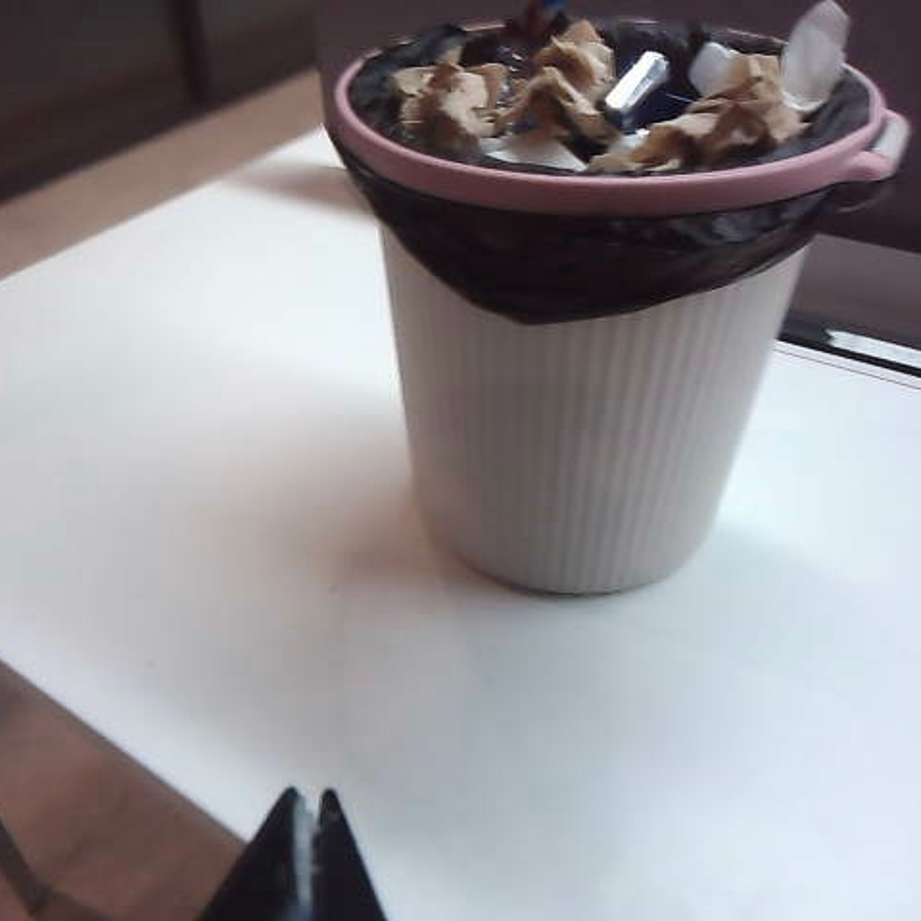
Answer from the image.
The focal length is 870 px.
Q: The trash seen at <613, 100>, relative to the gripper: left side or right side?
A: right
Q: how far do the fingers have to go forward to get to the trash seen at <613, 100>
I need it in inches. Just the number.
A: 14.5
Q: In the end effector's frame, where vertically is the trash seen at <613, 100> compared with the gripper's line of pointing? I need it in inches. Just the number. Use signs: + is down.
A: -0.4
